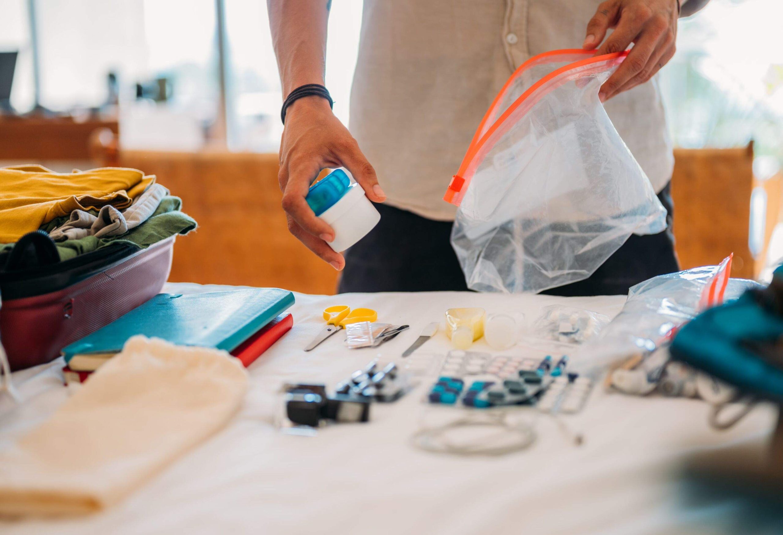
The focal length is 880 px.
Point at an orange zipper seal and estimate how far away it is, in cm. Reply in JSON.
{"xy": [479, 144], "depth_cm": 90.5}
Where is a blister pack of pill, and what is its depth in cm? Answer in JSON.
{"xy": [484, 364], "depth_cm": 79.6}
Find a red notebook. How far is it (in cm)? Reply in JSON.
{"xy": [238, 352], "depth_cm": 83.1}
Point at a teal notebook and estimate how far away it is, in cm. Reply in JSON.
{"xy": [190, 320], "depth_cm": 84.9}
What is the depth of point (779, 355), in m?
0.62
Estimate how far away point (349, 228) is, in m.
0.86
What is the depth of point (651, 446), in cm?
66.7
